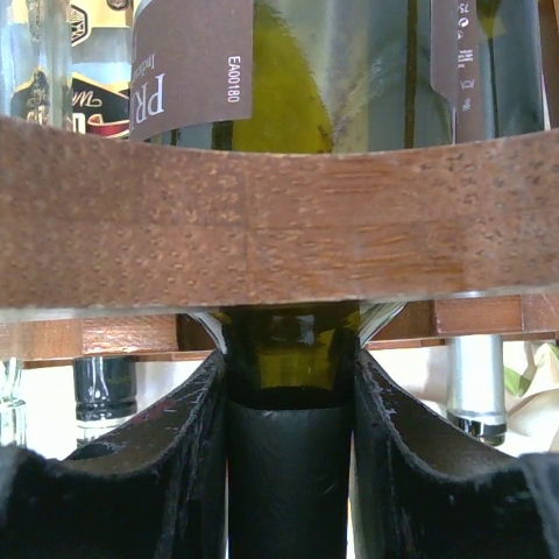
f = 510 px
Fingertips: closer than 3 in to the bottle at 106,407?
no
